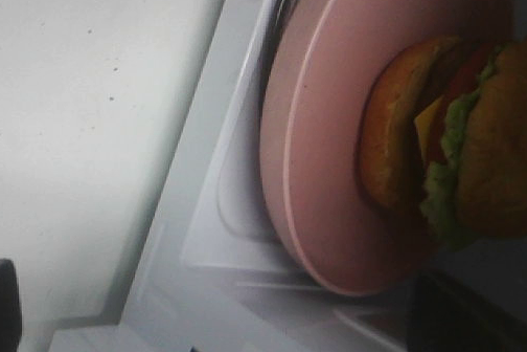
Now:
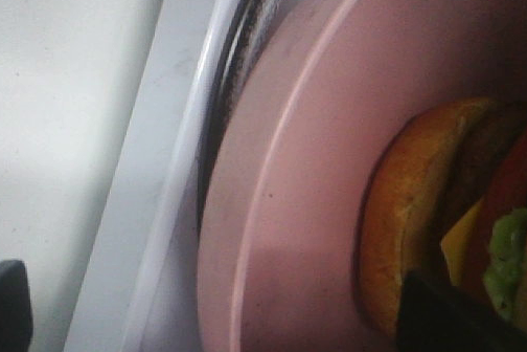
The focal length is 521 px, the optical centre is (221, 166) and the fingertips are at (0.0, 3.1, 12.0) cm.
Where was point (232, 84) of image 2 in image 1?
[284, 7]
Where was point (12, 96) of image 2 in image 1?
[136, 14]
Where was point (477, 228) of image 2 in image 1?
[438, 110]
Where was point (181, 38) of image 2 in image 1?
out of view
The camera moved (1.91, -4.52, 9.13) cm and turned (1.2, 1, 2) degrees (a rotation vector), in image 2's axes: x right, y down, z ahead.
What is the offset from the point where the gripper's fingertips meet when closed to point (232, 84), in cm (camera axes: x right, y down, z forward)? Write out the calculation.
Same point in image 1: (284, 7)
Lens distortion: small
Without the rotation = (284, 7) rotated by (-1.2, -1, -2) degrees = (269, 17)
Disparity in y = 17 - 84 = -67 px
Pixels from centre = 17 - 166 = -149 px
Depth = (focal length × move down - pixels from centre × move ahead) / disparity = (521 × (-4.52) - (-149) × 9.13) / (-67) = (-2354.92 - (-1360.37)) / (-67) = -994.55 / (-67) = 14.8 cm
Right of the camera = (x - centre x) × depth / focal length = (232 - 221) × 14.8 / 521 = 0.3 cm
Down from the camera = (y - centre y) × depth / focal length = (84 - 166) × 14.8 / 521 = -2.3 cm
From the fingertips = (right, down, depth) - fingertips = (0.3, -2.3, 14.8) - (0.0, 3.1, 12.0) = (0.3, -5.4, 2.8) cm
Between the fingers? no
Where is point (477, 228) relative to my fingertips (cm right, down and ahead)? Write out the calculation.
Same point in image 1: (438, 110)
Lens distortion: small
Without the rotation = (438, 110) rotated by (-1.2, -1, -2) degrees = (425, 114)
Disparity in y = 114 - 228 = -114 px
Pixels from centre = 114 - 166 = -52 px
Depth = (focal length × move down - pixels from centre × move ahead) / disparity = (521 × (-4.52) - (-52) × 9.13) / (-114) = (-2354.92 - (-474.76)) / (-114) = -1880.16 / (-114) = 16.5 cm
Right of the camera = (x - centre x) × depth / focal length = (477 - 221) × 16.5 / 521 = 8.1 cm
Down from the camera = (y - centre y) × depth / focal length = (228 - 166) × 16.5 / 521 = 2.0 cm
From the fingertips = (right, down, depth) - fingertips = (8.1, 2.0, 16.5) - (0.0, 3.1, 12.0) = (8.1, -1.1, 4.5) cm
Between the fingers? no
